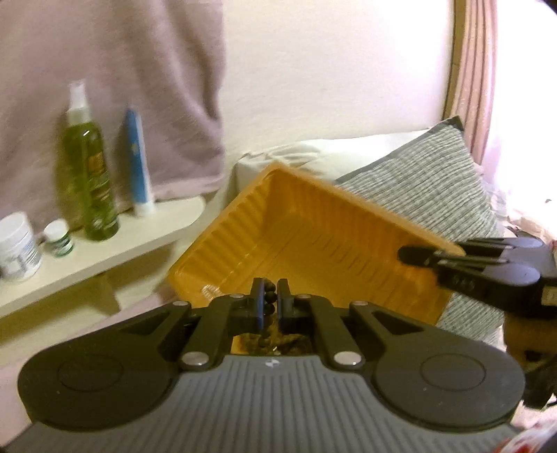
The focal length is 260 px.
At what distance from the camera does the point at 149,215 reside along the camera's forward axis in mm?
308

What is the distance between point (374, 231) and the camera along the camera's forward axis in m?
0.27

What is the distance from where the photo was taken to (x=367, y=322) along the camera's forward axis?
0.248 ft

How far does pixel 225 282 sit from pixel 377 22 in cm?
86.5

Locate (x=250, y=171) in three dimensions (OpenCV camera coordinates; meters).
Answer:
(-0.039, -0.087, 0.455)

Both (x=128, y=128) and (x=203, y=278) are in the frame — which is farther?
(x=203, y=278)

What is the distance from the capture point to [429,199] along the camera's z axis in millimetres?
327

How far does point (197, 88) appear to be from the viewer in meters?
0.31

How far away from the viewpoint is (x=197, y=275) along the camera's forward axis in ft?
1.04

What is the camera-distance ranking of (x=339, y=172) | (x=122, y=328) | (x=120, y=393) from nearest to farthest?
(x=120, y=393) → (x=122, y=328) → (x=339, y=172)

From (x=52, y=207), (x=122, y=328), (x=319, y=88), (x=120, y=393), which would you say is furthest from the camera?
(x=319, y=88)

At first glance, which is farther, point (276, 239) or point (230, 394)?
point (276, 239)

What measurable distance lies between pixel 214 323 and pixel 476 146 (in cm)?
236.5

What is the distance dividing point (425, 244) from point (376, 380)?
0.21 m

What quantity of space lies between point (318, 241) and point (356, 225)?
6.6cm

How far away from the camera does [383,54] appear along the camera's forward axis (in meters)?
0.70

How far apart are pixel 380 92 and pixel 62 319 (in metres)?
1.03

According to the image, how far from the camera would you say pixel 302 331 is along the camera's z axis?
0.312 ft

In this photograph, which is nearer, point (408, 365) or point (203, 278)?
point (408, 365)

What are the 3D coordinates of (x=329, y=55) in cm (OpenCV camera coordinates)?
(13.7, -40.1, 52.6)

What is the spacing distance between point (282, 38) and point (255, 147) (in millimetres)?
232

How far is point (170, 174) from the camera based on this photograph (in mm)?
340

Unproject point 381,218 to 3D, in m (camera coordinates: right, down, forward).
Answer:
(0.110, -0.002, 0.247)
